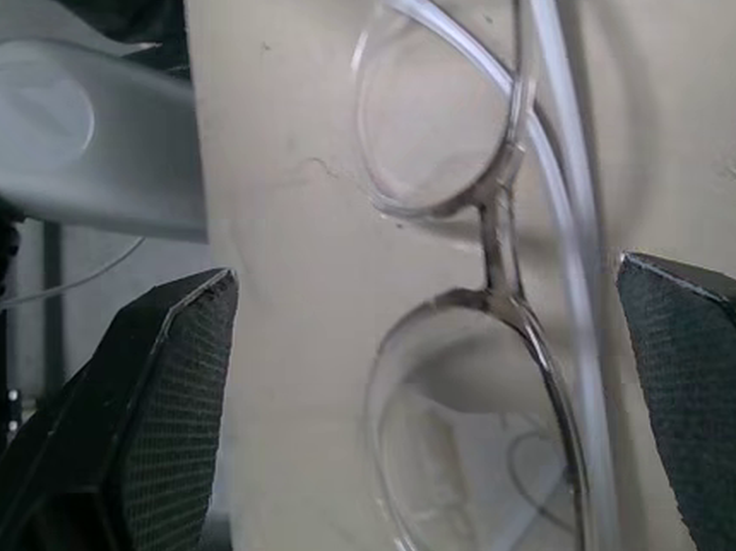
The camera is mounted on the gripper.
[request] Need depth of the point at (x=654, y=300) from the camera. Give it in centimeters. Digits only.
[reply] 9
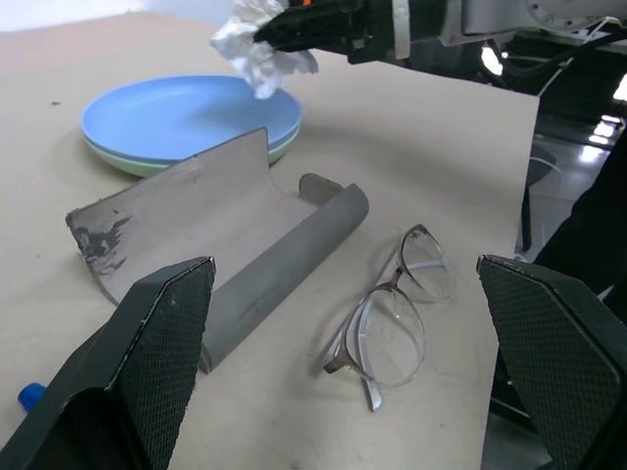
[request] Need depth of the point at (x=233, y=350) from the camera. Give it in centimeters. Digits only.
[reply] 19
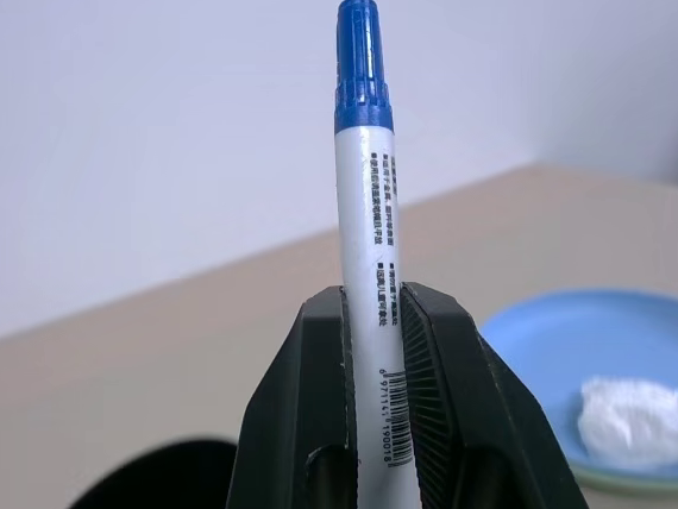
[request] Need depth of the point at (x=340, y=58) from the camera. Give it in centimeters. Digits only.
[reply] 11
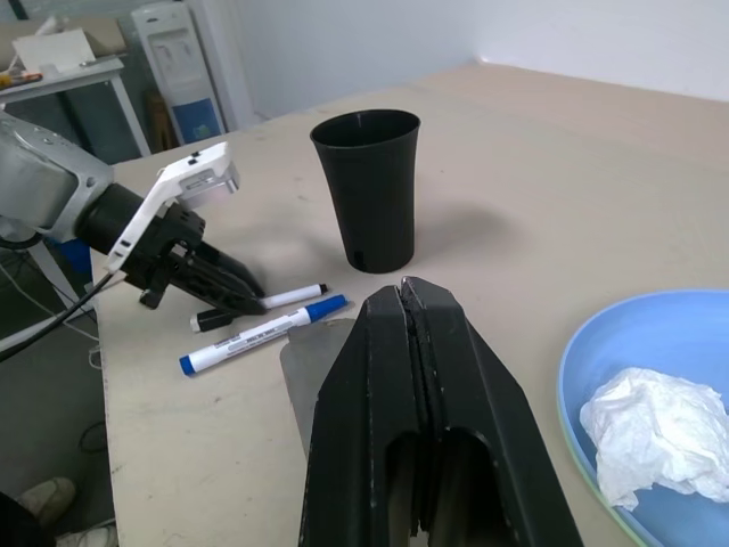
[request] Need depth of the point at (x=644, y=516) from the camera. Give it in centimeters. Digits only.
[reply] 19
